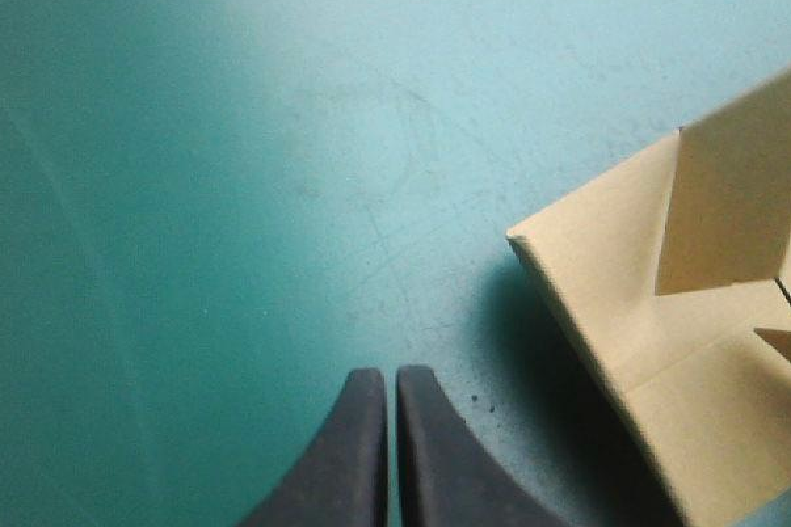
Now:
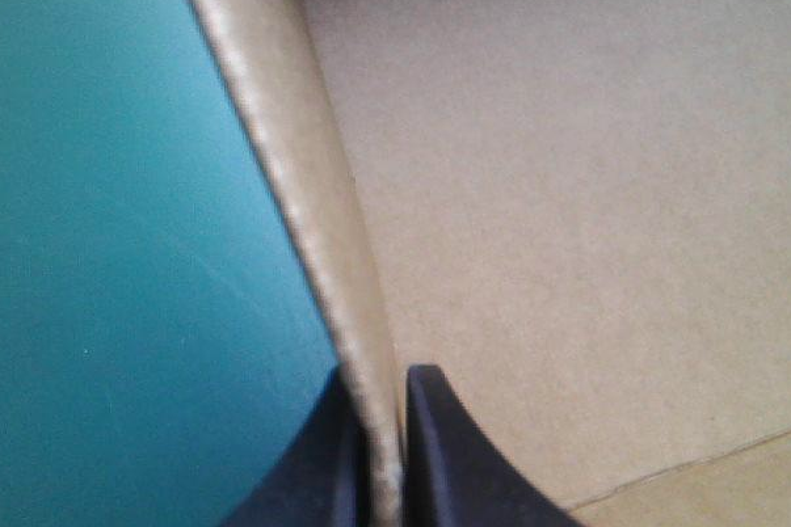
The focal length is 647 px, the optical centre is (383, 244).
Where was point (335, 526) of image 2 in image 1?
on the gripper
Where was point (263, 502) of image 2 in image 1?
on the gripper
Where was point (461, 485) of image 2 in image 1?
on the gripper
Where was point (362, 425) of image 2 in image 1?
on the gripper
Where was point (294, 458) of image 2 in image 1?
on the gripper
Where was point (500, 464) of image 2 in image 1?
on the gripper
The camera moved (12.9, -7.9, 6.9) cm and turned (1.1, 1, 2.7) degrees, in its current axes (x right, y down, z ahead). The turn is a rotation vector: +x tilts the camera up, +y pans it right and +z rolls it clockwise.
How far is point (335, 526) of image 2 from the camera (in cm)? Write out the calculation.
In image 1: it moves with the camera, so can't triangulate
Estimated depth ≈ 7.0 cm
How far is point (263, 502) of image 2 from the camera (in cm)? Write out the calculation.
In image 1: it moves with the camera, so can't triangulate
Estimated depth ≈ 7.5 cm
